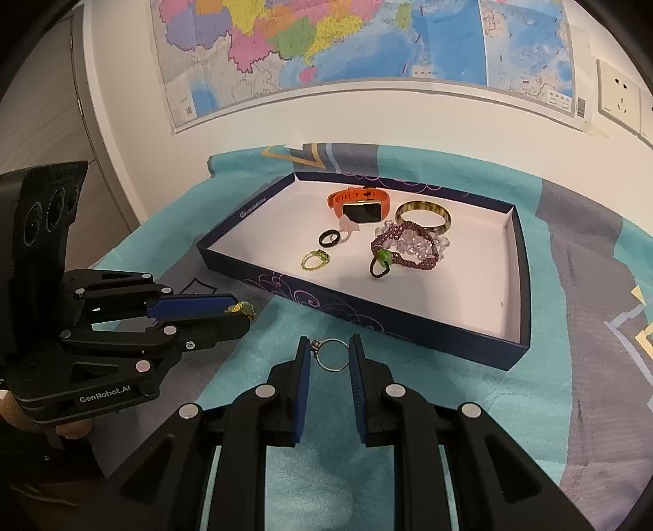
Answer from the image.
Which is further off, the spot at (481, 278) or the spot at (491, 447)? The spot at (481, 278).
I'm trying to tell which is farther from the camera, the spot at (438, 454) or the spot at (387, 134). The spot at (387, 134).
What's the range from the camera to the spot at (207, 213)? 0.364 meters.
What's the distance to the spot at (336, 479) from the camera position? 0.105 meters.
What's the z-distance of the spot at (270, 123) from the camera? 0.411 meters.
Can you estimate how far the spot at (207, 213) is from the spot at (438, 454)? 0.419 meters.
